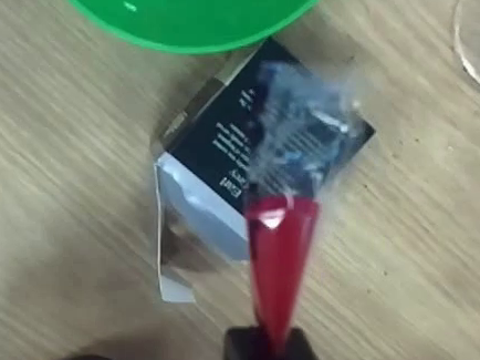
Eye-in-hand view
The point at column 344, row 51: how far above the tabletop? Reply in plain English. Its height is 0 mm.
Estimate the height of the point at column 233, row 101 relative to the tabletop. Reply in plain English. Its height is 66 mm.
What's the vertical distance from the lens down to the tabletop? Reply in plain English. The camera is at 445 mm.
